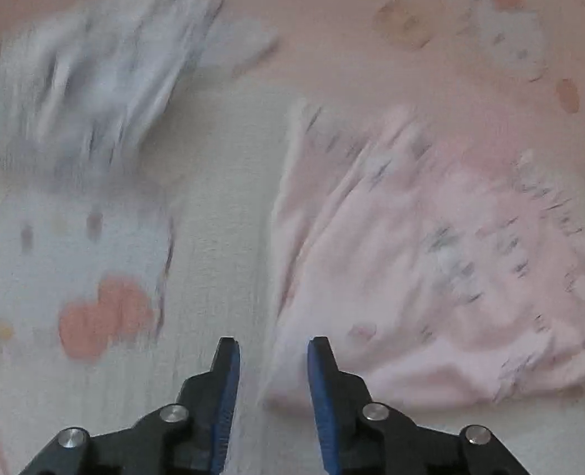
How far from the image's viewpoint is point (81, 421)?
122 millimetres

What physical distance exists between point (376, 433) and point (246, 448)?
0.097m

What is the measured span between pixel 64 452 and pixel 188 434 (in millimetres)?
31

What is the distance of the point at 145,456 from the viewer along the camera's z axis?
5.7 cm

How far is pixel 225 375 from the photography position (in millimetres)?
95

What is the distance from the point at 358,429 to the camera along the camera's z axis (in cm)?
6.9

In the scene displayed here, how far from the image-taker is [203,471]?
0.193 ft

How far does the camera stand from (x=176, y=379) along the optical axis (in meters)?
0.142

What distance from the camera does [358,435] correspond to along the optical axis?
0.068 metres

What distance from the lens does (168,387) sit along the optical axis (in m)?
0.138

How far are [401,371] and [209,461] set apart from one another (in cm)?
9.5

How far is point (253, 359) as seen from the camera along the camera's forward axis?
0.508ft

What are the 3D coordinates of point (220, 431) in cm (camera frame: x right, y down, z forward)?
(-1.8, 4.8, 7.4)

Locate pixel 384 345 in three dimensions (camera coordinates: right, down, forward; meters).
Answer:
(0.039, 0.045, 0.135)

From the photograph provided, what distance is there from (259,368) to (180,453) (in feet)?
0.305

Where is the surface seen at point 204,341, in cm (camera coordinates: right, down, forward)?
(-4.1, 4.9, 15.2)

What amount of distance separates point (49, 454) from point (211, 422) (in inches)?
1.66
